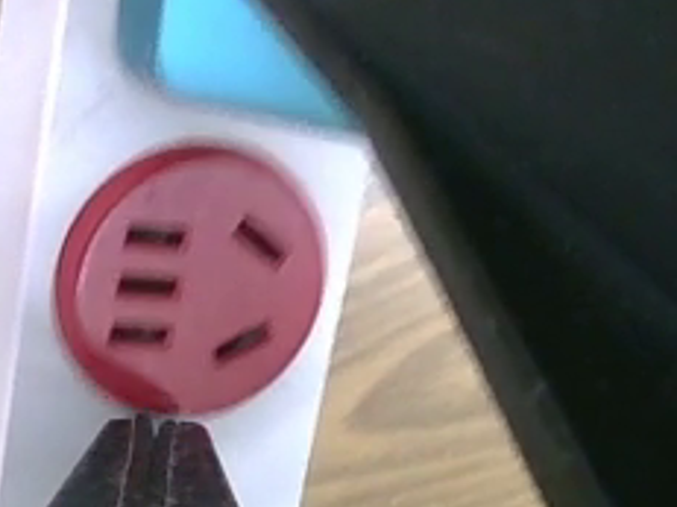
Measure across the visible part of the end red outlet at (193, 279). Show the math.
Actual span: about 3.4 cm
Edge pixels: (57, 279), (323, 279)
Span in pixels = 323 - 57 = 266 px
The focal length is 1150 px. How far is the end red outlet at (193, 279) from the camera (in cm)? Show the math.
Depth = focal length * actual span / span in pixels = 1150 * 3.4 / 266 = 14.7 cm
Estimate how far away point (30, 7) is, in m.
0.140
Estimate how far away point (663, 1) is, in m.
0.060
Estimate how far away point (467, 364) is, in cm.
20.0
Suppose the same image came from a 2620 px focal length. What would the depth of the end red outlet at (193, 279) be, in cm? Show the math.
Depth = focal length * actual span / span in pixels = 2620 * 3.4 / 266 = 33.5 cm
